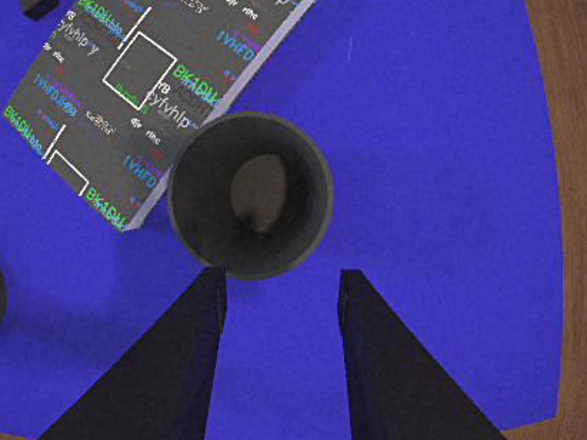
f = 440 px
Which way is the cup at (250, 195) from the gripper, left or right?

left

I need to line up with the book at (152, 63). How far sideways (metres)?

0.097 metres left

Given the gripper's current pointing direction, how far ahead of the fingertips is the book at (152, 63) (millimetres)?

190 millimetres

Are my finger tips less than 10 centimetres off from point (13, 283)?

no

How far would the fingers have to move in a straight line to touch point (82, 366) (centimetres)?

29.1 centimetres

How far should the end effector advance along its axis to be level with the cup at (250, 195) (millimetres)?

172 millimetres

